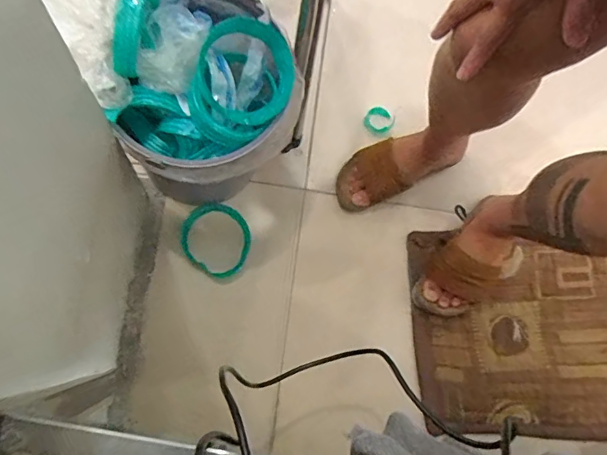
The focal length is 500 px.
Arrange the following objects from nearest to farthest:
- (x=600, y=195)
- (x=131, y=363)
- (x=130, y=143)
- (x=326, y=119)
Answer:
(x=600, y=195)
(x=130, y=143)
(x=131, y=363)
(x=326, y=119)

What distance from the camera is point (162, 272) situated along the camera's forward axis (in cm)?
85.3

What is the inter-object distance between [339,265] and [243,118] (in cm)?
37.0

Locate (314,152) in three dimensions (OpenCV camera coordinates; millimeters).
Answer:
(16, -142, 967)

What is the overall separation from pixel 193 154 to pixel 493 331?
605mm

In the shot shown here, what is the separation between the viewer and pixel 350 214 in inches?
36.45

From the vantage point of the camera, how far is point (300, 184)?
94.2 cm

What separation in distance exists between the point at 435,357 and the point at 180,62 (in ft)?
2.11

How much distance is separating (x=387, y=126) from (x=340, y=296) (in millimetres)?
337

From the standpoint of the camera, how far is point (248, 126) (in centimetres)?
63.6

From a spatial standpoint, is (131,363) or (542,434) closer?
(131,363)

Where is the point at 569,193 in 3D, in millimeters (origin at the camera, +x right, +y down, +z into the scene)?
(287, -37, 608)

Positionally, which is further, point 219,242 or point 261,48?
point 219,242

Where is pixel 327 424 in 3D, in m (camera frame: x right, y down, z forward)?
(0.036, 0.327, 0.833)

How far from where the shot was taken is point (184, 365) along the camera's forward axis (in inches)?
31.89

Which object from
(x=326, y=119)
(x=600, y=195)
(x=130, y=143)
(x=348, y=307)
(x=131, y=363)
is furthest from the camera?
(x=326, y=119)

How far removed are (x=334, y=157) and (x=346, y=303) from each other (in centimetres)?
28.0

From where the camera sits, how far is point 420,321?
91.0cm

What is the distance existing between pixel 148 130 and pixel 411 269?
54.1 centimetres

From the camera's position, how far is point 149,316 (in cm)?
83.0

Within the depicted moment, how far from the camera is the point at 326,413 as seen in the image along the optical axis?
2.778ft

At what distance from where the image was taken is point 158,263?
2.808 feet
